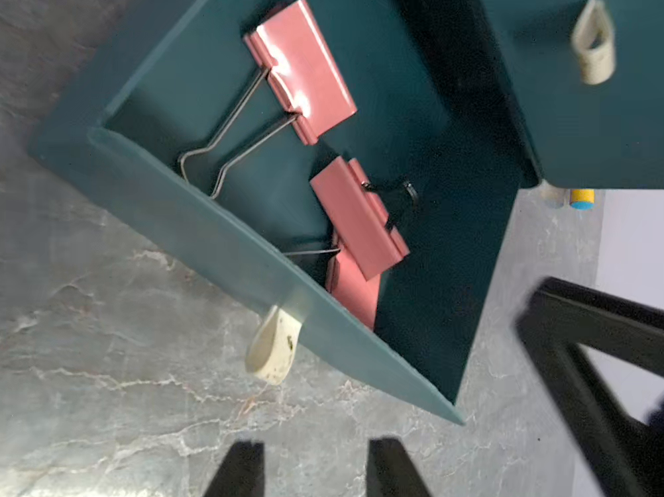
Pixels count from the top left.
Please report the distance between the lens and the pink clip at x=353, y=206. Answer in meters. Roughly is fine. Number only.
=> 0.20
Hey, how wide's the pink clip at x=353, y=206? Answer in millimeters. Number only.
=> 24
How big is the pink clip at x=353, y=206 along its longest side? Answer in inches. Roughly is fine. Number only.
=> 2
